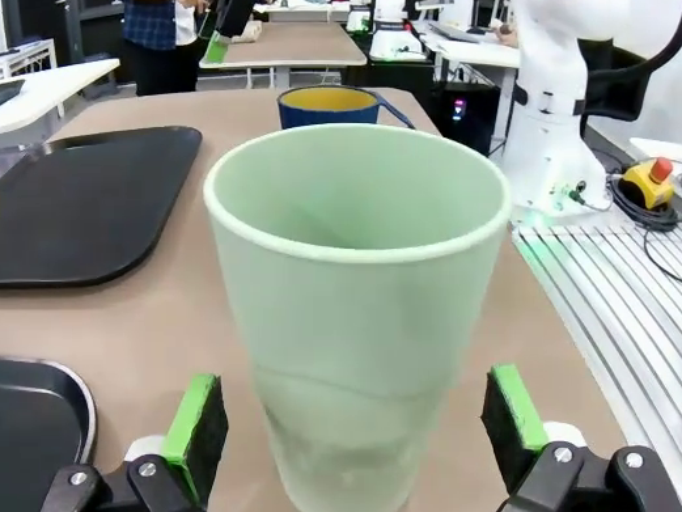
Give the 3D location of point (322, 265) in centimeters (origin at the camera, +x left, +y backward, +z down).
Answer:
(0.4, -9.7, 0.2)

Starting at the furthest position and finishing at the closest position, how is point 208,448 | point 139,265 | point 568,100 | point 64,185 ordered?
1. point 568,100
2. point 64,185
3. point 139,265
4. point 208,448

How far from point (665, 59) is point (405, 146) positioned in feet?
2.094

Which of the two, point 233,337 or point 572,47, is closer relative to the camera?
point 233,337

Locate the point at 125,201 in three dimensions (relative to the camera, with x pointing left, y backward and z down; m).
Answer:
(0.218, -0.444, -0.055)

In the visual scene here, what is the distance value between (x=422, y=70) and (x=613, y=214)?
1.080m

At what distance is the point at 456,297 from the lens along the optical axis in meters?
0.110

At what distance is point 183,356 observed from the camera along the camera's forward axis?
0.923 ft

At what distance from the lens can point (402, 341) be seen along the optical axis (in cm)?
11.1

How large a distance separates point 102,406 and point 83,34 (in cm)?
503.0

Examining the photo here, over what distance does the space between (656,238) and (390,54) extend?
1248 mm

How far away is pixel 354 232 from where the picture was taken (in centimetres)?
17.5

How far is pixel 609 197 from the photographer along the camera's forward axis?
736mm

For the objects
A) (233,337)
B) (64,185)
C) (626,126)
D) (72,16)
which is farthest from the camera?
(72,16)

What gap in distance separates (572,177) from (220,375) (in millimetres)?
657

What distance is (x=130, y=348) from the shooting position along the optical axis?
0.284 m

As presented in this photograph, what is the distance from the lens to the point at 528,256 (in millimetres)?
650

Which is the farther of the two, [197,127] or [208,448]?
[197,127]

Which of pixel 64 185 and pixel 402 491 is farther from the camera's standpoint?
pixel 64 185

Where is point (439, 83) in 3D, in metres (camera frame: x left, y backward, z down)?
(-0.562, -2.575, -0.996)

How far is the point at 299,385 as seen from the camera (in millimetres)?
125

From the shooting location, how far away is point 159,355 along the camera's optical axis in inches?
11.08

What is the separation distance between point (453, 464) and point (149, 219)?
0.333 m
